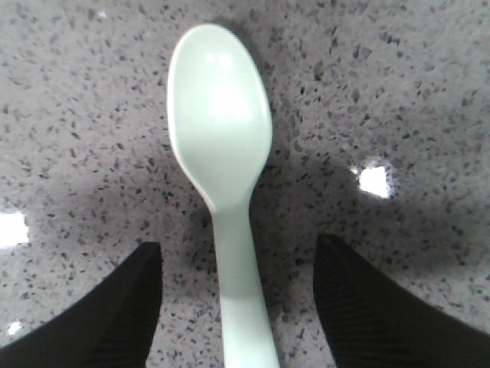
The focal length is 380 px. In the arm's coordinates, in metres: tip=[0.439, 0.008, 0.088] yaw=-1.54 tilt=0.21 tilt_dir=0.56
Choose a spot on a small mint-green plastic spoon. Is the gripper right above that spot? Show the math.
Small mint-green plastic spoon: pixel (220, 124)
Spot straight below the gripper: (239, 248)
Offset right in the picture ≈ -0.008 m
Offset up in the picture ≈ 0.043 m
Picture right, in the arm's axes = (cos(yaw), sin(yaw)) = (cos(-1.54), sin(-1.54)) = (0.031, -1.000)
Picture up, in the arm's axes = (-sin(yaw), cos(yaw)) = (1.000, 0.031)
Move = offset right · picture right + offset up · picture up = -0.008 · (0.031, -1.000) + 0.043 · (1.000, 0.031) = (0.043, 0.009) m
New position = tip + move = (0.439, 0.008) + (0.043, 0.009) = (0.482, 0.017) m
Distance to move = √(0.043² + 0.009²) = 0.044 m
Lined up (within 0.02 m)? 0.044 ≥ 0.02, so no
